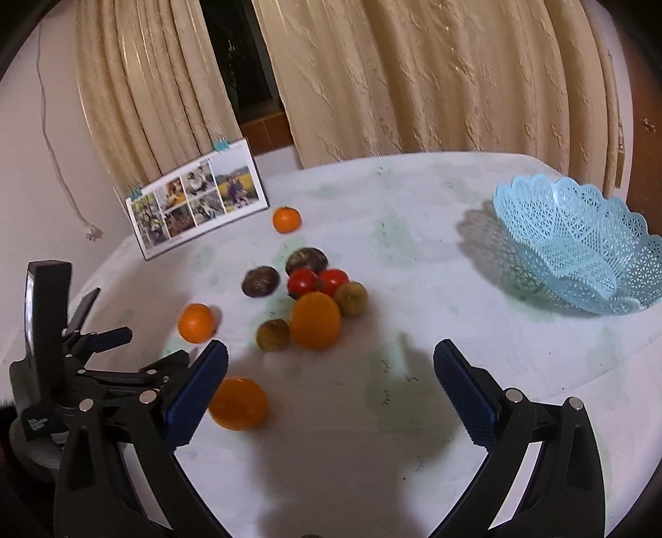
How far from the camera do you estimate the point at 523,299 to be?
0.543ft

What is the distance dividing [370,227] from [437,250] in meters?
0.095

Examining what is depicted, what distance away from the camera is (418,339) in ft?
0.561

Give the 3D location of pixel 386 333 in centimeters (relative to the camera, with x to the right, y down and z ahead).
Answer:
(4.3, 4.6, 18.3)

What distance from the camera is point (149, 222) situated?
0.415 metres

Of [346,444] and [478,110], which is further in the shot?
[478,110]

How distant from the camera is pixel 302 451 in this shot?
0.127 meters

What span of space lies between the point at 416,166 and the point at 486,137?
0.433 meters

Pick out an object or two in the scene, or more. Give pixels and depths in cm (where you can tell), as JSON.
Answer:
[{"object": "orange fruit", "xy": [239, 402], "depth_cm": 13.5}, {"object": "light blue lace basket", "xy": [579, 253]}]

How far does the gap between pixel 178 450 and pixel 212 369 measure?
4.77 inches

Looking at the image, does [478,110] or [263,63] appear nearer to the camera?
[478,110]

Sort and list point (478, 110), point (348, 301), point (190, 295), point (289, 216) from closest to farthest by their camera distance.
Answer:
1. point (348, 301)
2. point (190, 295)
3. point (289, 216)
4. point (478, 110)

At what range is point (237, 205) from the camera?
0.440m

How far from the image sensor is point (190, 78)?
493mm

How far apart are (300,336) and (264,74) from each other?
0.973 metres

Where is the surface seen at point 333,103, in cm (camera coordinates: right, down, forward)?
(1.3, -46.2, 59.1)

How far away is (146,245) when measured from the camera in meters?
0.426

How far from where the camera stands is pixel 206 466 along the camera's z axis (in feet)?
0.399
